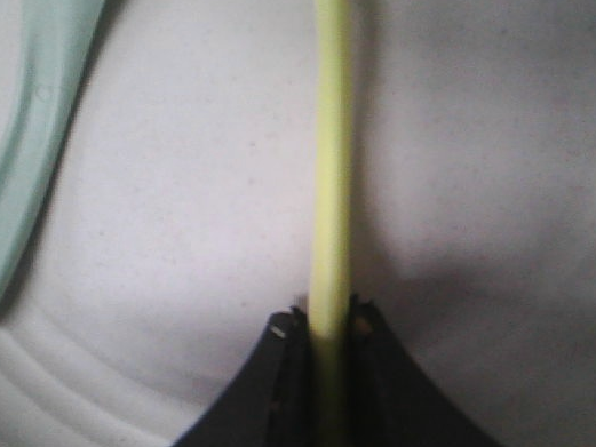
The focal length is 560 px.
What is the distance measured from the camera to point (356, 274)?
12.6 cm

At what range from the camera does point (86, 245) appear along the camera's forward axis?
14.0 centimetres

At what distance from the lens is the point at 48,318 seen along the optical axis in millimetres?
143

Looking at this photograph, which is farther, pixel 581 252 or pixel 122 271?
pixel 122 271

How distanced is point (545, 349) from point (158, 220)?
9.2 centimetres

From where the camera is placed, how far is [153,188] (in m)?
0.135

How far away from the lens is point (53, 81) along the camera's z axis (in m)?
0.131

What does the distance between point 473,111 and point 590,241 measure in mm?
36

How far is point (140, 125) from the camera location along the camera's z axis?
0.134 m

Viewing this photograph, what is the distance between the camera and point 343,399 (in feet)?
0.340

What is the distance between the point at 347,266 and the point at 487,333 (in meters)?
0.036

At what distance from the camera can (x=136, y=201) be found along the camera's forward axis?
0.136m

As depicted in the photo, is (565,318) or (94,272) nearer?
(565,318)

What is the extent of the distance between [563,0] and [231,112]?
0.244 ft

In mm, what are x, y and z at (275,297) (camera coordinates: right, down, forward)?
(-5, 17, 131)

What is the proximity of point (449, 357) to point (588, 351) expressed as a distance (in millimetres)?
29

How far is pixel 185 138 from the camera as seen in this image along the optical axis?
0.132 meters

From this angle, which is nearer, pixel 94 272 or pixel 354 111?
pixel 354 111

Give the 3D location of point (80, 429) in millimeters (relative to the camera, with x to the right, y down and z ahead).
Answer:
(-52, 49, 140)

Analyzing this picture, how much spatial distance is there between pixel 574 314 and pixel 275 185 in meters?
0.070

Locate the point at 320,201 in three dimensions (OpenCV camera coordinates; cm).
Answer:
(0.5, -0.4, 11.3)
